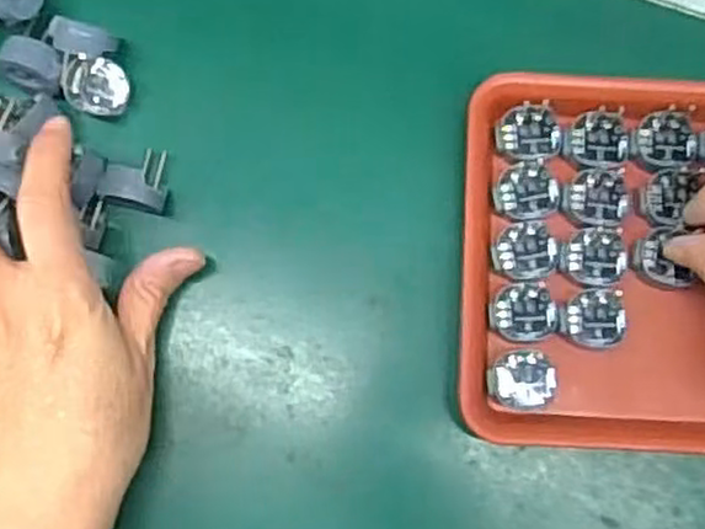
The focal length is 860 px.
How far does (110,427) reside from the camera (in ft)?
1.082

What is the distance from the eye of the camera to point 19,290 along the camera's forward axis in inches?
13.05

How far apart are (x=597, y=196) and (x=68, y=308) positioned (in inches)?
8.86

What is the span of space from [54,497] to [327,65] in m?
0.225

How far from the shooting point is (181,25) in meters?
0.409

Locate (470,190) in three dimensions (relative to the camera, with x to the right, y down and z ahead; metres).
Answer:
(0.051, -0.032, 0.372)

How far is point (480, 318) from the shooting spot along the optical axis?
0.364 meters

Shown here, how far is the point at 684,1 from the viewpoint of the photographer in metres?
0.407

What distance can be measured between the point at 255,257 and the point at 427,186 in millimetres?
86

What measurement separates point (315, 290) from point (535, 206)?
103mm

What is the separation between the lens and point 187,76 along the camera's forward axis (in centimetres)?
40.4

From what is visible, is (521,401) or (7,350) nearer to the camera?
(7,350)

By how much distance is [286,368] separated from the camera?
37.9 cm

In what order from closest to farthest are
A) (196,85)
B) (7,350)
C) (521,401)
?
(7,350), (521,401), (196,85)

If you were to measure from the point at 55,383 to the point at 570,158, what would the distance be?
0.233 metres

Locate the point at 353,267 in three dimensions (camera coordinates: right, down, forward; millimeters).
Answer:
(0, 1, 383)

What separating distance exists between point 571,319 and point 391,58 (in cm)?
15.0

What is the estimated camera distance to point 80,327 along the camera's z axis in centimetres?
33.4

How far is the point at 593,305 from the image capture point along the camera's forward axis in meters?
0.368

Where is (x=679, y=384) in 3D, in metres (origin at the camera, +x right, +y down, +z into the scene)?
(0.137, 0.050, 0.362)

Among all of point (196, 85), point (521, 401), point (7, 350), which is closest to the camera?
point (7, 350)

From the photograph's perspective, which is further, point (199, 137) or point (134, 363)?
point (199, 137)

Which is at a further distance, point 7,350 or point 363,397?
point 363,397
